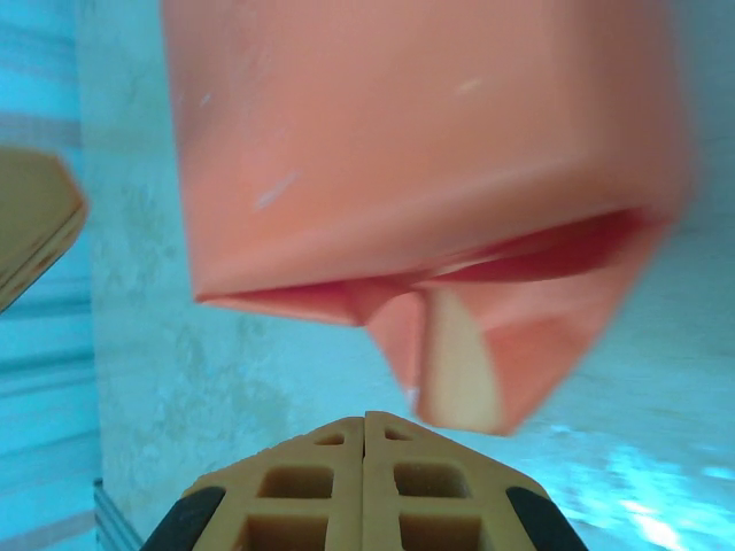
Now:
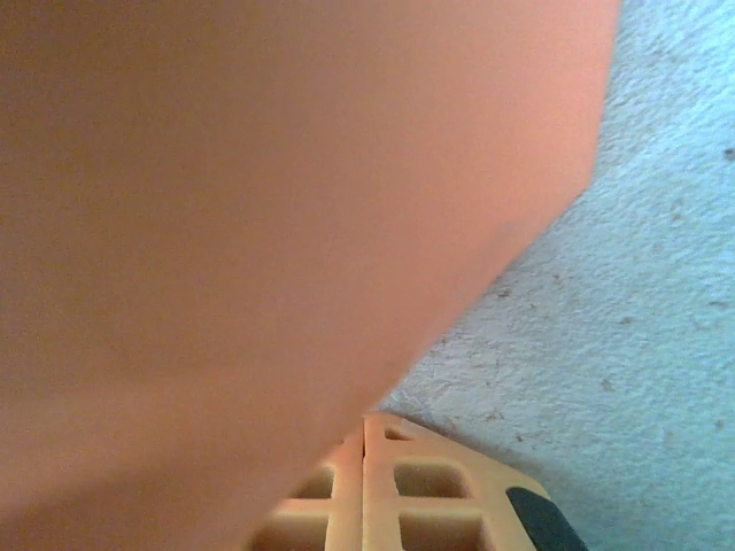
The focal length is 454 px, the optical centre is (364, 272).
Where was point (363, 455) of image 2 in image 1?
moved
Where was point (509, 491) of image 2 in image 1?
on the gripper
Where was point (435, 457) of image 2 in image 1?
moved
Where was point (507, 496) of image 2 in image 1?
on the gripper
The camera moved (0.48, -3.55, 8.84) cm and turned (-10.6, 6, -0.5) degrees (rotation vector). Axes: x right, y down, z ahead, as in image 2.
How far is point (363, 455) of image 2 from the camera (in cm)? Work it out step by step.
Match in image 1: it moved, so can't triangulate
Estimated depth ≈ 7.4 cm
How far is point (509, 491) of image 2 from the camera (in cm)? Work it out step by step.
Match in image 1: it moves with the camera, so can't triangulate
Estimated depth ≈ 6.3 cm
